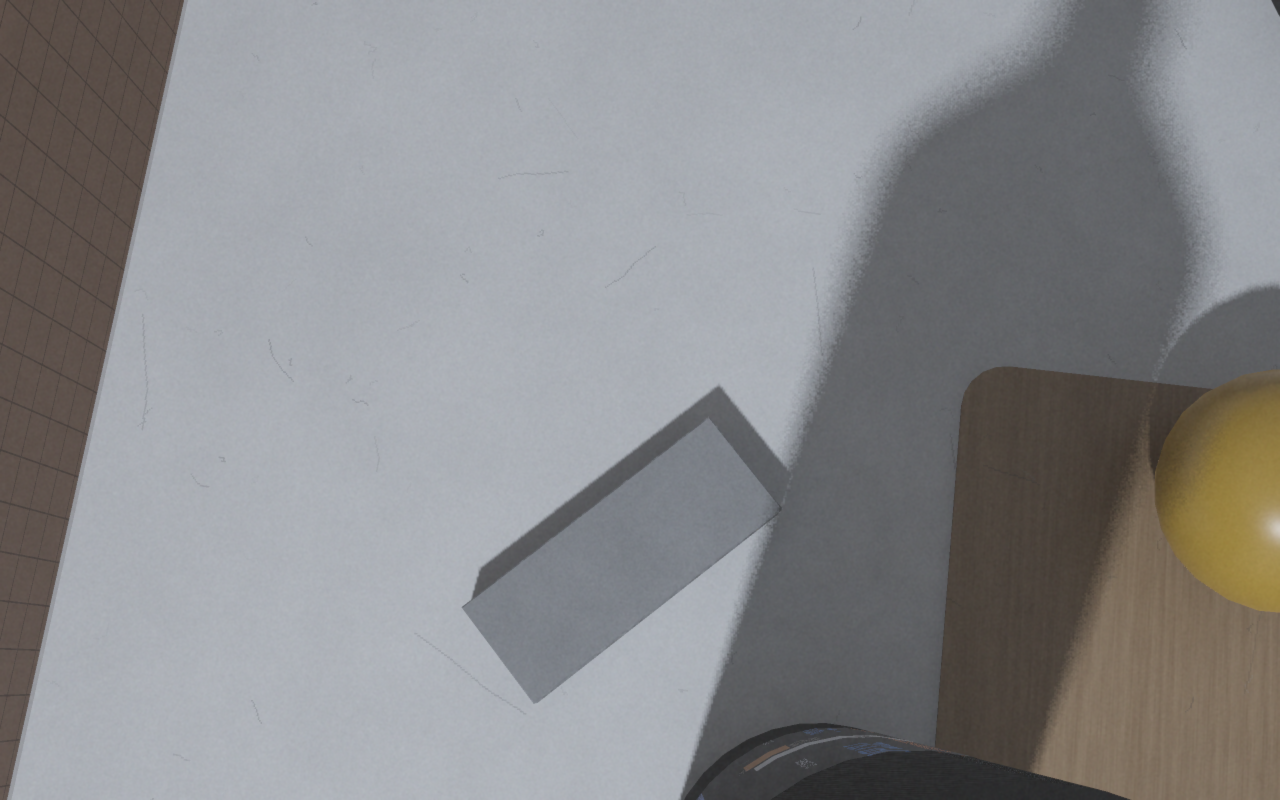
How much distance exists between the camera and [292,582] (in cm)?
42.7

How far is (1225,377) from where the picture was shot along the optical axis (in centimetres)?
43.7

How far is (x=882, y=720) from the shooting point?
1.376 feet

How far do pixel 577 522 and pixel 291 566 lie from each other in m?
0.085

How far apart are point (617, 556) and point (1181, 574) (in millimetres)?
162

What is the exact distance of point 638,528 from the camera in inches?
16.25

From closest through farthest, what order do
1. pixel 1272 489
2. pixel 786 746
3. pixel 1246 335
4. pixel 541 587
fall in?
pixel 786 746 < pixel 1272 489 < pixel 541 587 < pixel 1246 335

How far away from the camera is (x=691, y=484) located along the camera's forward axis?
0.415 meters

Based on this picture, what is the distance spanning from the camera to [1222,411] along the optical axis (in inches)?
15.24

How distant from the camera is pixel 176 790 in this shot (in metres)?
0.416

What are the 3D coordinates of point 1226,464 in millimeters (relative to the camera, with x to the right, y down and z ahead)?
(149, 16, 379)

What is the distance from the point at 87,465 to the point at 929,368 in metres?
0.248

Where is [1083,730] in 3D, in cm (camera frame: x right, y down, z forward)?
(12.5, 9.3, 41.8)

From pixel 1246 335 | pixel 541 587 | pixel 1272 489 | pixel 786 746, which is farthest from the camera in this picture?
pixel 1246 335

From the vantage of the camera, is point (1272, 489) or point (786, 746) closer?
point (786, 746)

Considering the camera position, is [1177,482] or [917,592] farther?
[917,592]

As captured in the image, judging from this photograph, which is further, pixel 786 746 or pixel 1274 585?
pixel 1274 585

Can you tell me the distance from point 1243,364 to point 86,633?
34.5 centimetres

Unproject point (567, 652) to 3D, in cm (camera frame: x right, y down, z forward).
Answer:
(-2.0, 6.9, 40.7)

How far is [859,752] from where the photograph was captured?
277 mm

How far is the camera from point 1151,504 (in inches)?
16.89

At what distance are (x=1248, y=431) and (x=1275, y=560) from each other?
0.109ft

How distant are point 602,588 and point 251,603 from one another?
102mm
